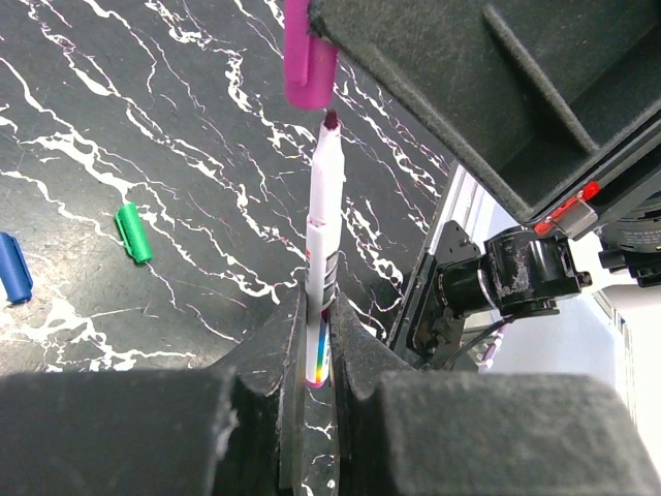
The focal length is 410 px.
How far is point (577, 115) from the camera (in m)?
0.10
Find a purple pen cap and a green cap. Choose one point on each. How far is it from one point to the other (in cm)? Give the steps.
Purple pen cap: at (311, 57), depth ≈ 7.8 cm
Green cap: at (129, 222), depth ≈ 27.7 cm
Offset across the image ≈ 13.2 cm
Depth offset = 27.7 − 7.8 = 19.9 cm
Distance = √(offset across the image² + depth offset²) = √(13.2² + 19.9²) = 23.9 cm
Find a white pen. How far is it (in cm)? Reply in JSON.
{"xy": [324, 216], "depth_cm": 10.9}
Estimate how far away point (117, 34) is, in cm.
32.3
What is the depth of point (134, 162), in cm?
30.2
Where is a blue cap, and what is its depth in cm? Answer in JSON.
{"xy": [22, 278], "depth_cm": 23.2}
